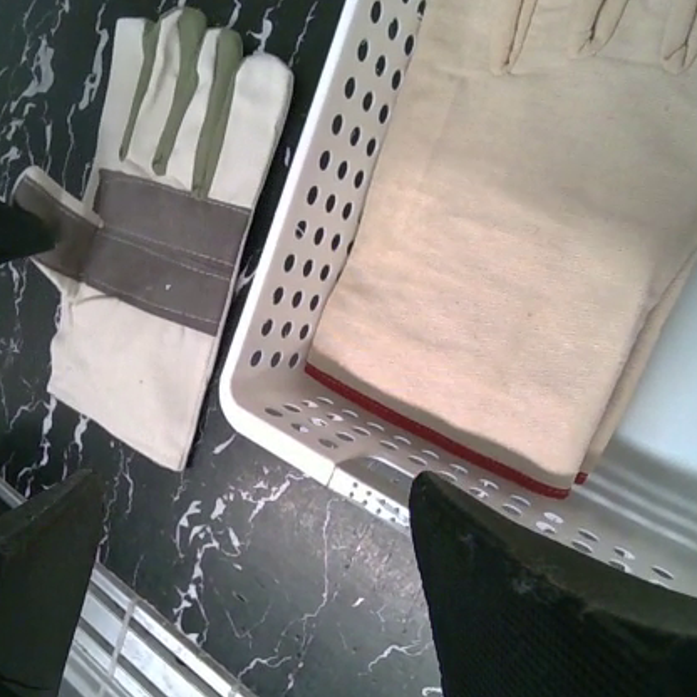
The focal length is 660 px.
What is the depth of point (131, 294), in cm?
42.4
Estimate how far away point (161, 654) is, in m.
0.43
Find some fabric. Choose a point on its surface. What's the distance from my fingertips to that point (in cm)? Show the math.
Where the fingertips would meet: pixel (256, 485), depth ≈ 14.9 cm
Fabric: pixel (573, 128), depth ≈ 24.8 cm
Ahead = object depth − fingertip depth = 24.8 − 14.9 = 9.9 cm
Right of the fingertips ≈ 11.9 cm
Down from the fingertips ≈ -12.3 cm
Distance = √(ahead² + right² + down²) = √(9.9² + 11.9² + (-12.3)²) = 19.8 cm
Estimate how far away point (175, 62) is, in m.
0.38
